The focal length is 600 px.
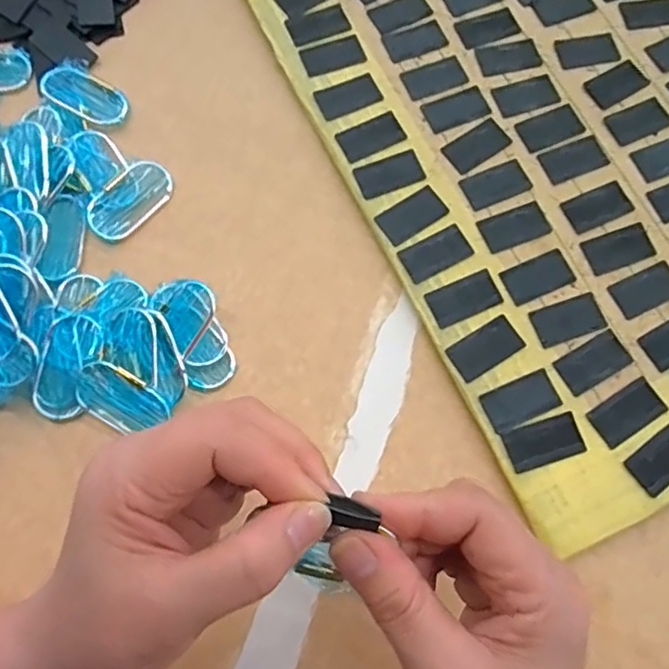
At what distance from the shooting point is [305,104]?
400 millimetres

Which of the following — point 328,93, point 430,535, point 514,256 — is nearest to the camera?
point 430,535

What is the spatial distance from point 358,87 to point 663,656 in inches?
14.96

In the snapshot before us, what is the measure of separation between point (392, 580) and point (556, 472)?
0.508 feet

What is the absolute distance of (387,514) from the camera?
217mm

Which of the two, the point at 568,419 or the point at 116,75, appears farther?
the point at 116,75

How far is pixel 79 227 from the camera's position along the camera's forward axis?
0.374 metres

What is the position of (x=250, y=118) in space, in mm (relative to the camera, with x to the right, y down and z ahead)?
(-57, -146, 405)

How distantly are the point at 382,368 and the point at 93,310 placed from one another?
173 mm

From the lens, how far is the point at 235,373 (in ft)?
1.144

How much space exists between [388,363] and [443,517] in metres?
0.147

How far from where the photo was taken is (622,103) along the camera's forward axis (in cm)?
40.5

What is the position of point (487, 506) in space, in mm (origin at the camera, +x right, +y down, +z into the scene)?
(55, 62, 216)

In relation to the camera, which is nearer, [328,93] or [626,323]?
[626,323]

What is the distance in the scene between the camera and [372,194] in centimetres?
37.9

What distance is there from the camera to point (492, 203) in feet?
1.241

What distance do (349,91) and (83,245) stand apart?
7.94 inches

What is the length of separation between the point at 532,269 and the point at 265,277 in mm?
165

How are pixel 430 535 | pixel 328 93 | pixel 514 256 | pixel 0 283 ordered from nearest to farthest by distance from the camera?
pixel 430 535 < pixel 0 283 < pixel 514 256 < pixel 328 93

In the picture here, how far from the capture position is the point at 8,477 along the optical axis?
326mm

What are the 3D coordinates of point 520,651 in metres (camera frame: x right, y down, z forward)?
(0.063, 0.108, 0.203)

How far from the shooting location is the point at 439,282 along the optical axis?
0.360 m
